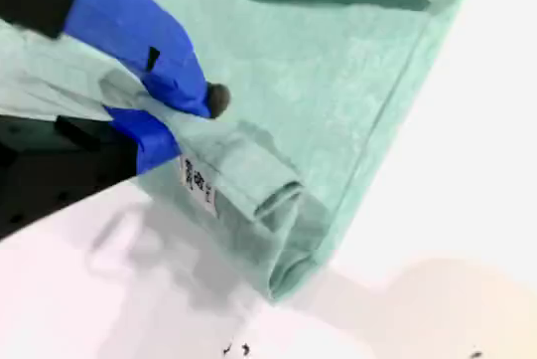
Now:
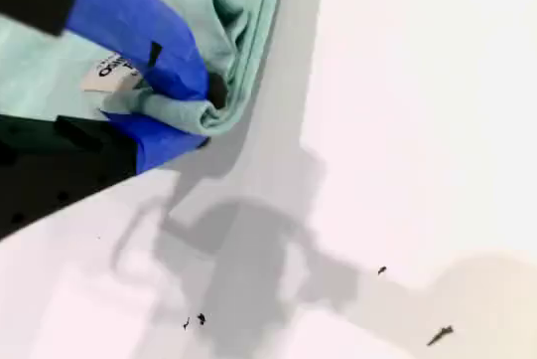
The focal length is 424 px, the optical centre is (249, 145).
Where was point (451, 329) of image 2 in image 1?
out of view
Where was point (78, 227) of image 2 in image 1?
[138, 213]
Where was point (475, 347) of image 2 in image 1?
out of view
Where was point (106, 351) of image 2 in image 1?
[139, 347]
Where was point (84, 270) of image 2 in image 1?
[134, 259]
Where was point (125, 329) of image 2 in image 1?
[169, 331]
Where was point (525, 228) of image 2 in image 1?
out of view
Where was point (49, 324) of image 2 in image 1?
[76, 303]
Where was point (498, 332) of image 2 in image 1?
out of view
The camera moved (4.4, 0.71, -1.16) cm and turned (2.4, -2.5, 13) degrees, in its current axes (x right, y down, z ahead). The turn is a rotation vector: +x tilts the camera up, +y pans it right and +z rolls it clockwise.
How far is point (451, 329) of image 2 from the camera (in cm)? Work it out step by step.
In image 1: out of view, so can't triangulate
Depth by eye ≈ 10.5 cm
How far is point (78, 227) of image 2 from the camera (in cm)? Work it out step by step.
In image 1: (138, 213)
Lens distortion: too large to triangulate
Depth by eye ≈ 18.3 cm
